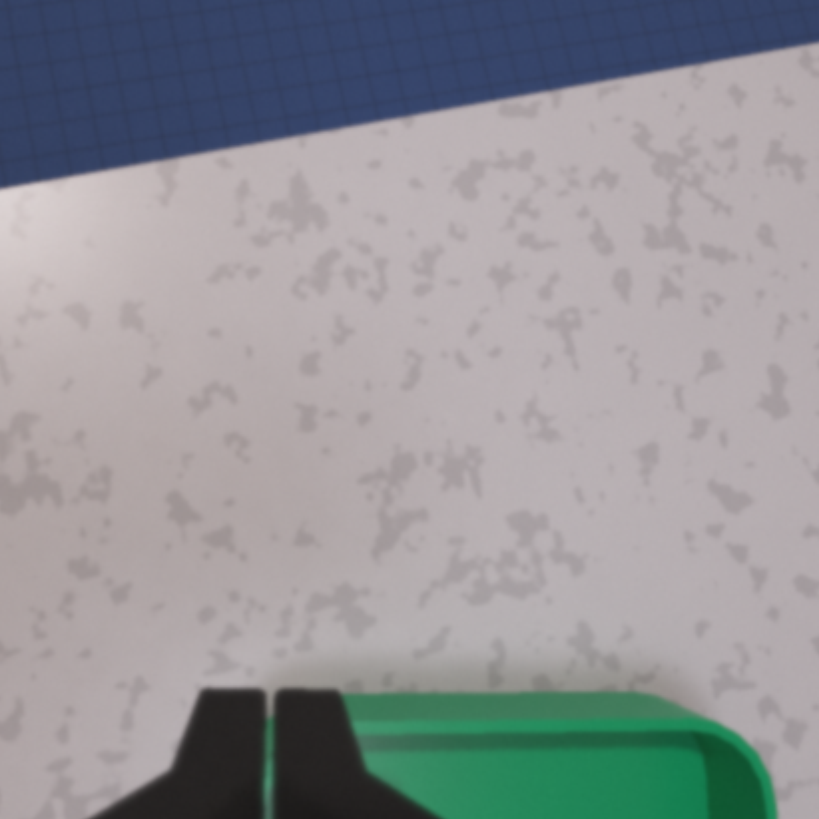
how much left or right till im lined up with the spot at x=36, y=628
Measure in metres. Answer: left: 0.055 m
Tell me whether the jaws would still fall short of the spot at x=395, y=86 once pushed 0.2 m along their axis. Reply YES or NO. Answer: NO
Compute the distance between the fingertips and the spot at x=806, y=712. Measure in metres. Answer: approximately 0.174 m
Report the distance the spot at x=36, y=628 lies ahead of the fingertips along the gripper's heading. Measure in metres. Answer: approximately 0.084 m
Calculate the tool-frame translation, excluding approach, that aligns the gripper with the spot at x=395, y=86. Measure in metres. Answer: right: 0.033 m, up: 0.103 m
